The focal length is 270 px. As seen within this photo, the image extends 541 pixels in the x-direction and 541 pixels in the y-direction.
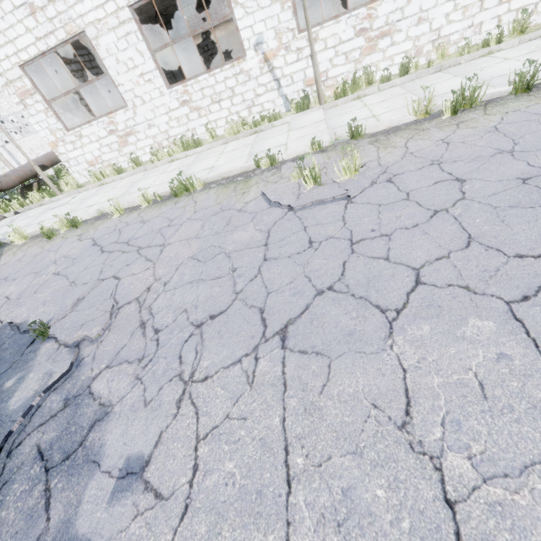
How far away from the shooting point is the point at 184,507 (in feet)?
5.39

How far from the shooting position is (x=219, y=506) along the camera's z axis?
1591mm

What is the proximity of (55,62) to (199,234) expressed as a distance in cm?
1318

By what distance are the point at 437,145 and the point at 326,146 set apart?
82.0 inches

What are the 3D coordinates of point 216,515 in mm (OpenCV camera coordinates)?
(-311, 1416, 1565)

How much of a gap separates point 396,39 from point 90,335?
10.4m

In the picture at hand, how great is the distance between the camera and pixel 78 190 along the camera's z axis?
1005 cm

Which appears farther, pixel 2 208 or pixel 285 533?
pixel 2 208

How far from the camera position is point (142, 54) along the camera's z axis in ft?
27.8

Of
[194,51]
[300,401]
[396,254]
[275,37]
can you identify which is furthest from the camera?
[194,51]

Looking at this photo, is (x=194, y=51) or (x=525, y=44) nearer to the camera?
(x=525, y=44)

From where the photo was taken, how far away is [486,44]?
715 centimetres

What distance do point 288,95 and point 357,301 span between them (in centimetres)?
887

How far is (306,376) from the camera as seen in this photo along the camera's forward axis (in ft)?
6.61

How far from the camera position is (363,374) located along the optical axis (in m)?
1.89

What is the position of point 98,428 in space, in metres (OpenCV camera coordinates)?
(-1.43, 1.31, 2.25)

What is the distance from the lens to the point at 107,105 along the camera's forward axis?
13664mm

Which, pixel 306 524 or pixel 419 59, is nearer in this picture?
pixel 306 524

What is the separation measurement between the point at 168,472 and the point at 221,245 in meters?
2.66

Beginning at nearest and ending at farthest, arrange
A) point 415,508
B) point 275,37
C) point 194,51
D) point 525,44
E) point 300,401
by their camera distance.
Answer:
point 415,508, point 300,401, point 525,44, point 275,37, point 194,51

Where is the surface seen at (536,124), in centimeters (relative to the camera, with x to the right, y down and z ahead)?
(353, -193, 359)

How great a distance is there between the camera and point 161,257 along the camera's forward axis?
4.17 metres

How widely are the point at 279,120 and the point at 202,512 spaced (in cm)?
868
